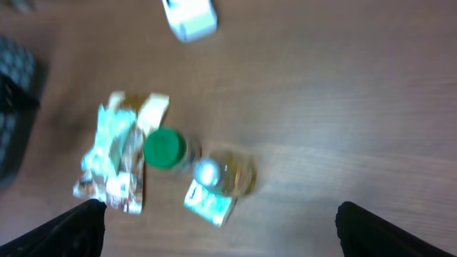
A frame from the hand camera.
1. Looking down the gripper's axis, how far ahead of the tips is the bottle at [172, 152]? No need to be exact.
230mm
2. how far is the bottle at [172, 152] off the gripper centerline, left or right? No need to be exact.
83mm to the left
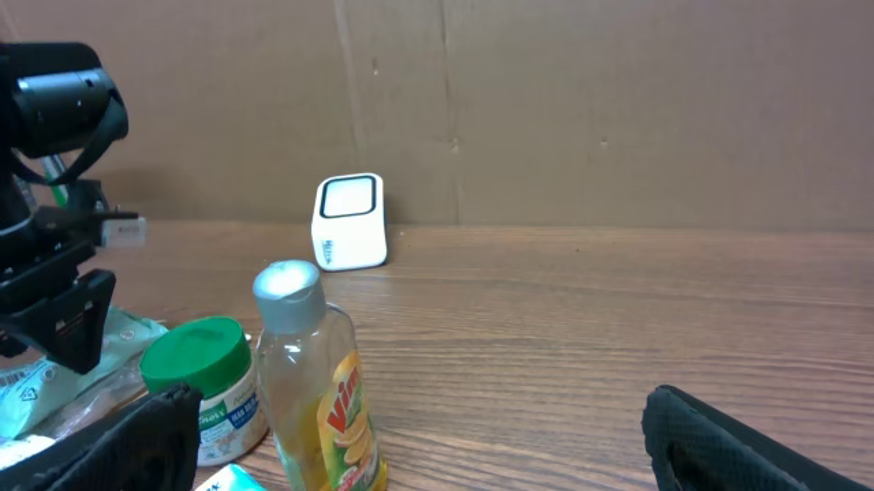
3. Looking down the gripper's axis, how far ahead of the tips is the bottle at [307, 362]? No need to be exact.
97mm
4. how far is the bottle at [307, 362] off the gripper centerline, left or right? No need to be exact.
61mm to the left
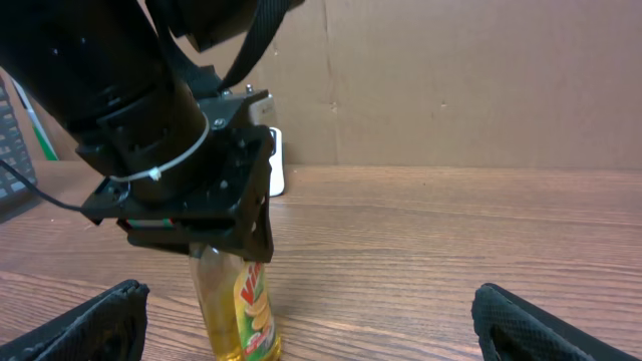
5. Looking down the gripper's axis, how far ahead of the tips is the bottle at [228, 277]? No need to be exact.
97mm
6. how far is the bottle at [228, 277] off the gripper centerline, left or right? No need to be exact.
60mm to the left
